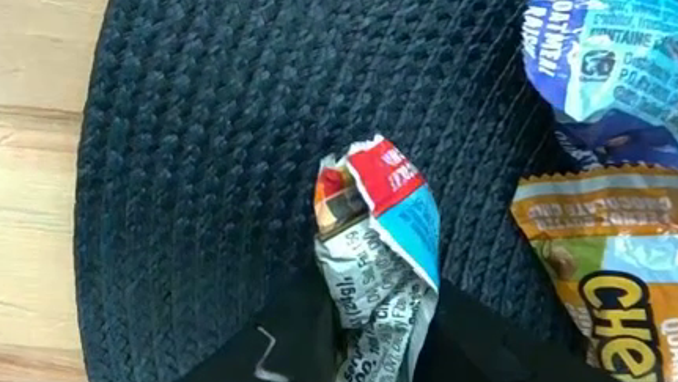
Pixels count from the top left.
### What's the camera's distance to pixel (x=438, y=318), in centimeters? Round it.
I'd say 8 cm.

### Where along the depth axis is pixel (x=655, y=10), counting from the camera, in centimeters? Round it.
Depth: 8 cm.

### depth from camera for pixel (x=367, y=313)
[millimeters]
Around 82 mm.

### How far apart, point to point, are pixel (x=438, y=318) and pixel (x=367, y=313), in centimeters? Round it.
~1 cm

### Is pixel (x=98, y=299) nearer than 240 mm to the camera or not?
yes

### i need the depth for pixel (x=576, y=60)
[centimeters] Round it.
About 8 cm.

